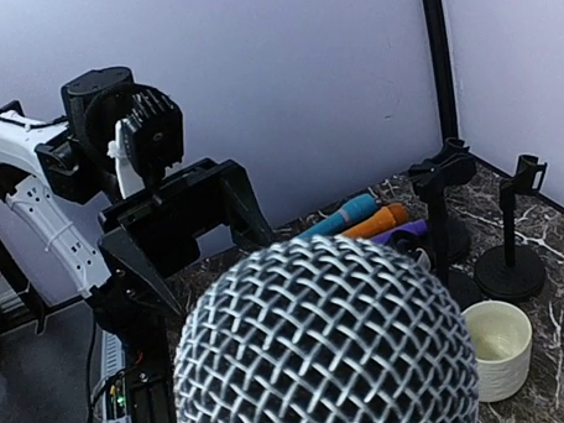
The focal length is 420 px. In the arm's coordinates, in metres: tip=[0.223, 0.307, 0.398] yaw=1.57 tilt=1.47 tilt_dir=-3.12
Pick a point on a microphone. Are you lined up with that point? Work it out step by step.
Microphone: at (327, 363)
Spot straight below the gripper: (326, 403)
Error right in the image ≈ 0.007 m
Error up in the image ≈ -0.012 m (as if seen from straight overhead; perspective puts the point's pixel above the landing spot)
Image right, in the arm's axes = (cos(yaw), sin(yaw)) = (cos(1.57), sin(1.57)) = (0.001, 1.000)
Image up, in the arm's axes = (-sin(yaw), cos(yaw)) = (-1.000, 0.001)
Move = error right * image right + error up * image up = 0.007 * (0.001, 1.000) + (-0.012) * (-1.000, 0.001) = (0.012, 0.007) m
Target = tip + move = (0.223, 0.307) + (0.012, 0.007) = (0.235, 0.314) m
Distance to move = sqrt(0.012^2 + 0.007^2) = 0.014 m
Lined up (within 0.02 m)? 0.014 < 0.02, so yes
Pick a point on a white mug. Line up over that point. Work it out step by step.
White mug: at (500, 328)
Spot straight below the gripper: (326, 403)
Error right in the image ≈ 0.145 m
Error up in the image ≈ 0.251 m
Image right, in the arm's axes = (cos(yaw), sin(yaw)) = (cos(1.57), sin(1.57)) = (0.001, 1.000)
Image up, in the arm's axes = (-sin(yaw), cos(yaw)) = (-1.000, 0.001)
Move = error right * image right + error up * image up = 0.145 * (0.001, 1.000) + 0.251 * (-1.000, 0.001) = (-0.251, 0.145) m
Target = tip + move = (0.223, 0.307) + (-0.251, 0.145) = (-0.028, 0.452) m
Distance to move = sqrt((-0.251)^2 + 0.145^2) = 0.290 m
Lined up before the move (within 0.02 m)? 0.290 >= 0.02, so no
